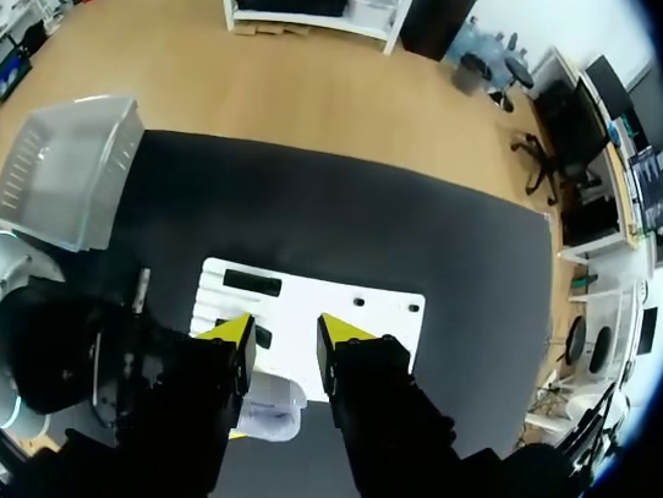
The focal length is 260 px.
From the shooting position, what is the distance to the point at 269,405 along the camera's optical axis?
0.355 feet

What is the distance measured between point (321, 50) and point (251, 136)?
2.699 ft

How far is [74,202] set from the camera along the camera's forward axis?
0.273 meters

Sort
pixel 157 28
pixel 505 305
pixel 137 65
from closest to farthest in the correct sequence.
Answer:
pixel 505 305 < pixel 137 65 < pixel 157 28

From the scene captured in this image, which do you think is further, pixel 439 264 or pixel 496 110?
pixel 496 110

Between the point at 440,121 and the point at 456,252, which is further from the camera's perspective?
the point at 440,121

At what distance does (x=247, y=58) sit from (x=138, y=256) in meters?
1.497

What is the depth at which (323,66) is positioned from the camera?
1277mm

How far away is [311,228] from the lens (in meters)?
0.336

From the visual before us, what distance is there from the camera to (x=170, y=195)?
0.305 m

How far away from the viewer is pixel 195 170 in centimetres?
31.8

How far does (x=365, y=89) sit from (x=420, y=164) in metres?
0.546

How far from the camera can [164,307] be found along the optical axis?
0.279m

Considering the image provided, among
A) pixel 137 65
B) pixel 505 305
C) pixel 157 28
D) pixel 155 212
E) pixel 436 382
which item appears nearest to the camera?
pixel 155 212

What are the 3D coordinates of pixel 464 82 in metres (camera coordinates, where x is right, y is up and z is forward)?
(1.014, 1.143, 1.404)

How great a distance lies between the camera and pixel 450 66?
5.032 ft

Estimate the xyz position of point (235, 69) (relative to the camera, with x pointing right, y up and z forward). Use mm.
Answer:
(-530, 1046, 1164)

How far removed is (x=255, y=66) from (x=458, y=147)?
1.307 metres

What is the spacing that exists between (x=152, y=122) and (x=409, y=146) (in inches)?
55.34

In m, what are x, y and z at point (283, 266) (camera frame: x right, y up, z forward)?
(-0.060, -0.022, 0.321)

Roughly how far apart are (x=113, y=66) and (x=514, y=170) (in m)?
2.992

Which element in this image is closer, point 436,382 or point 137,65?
point 436,382

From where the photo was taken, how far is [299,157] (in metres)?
0.351
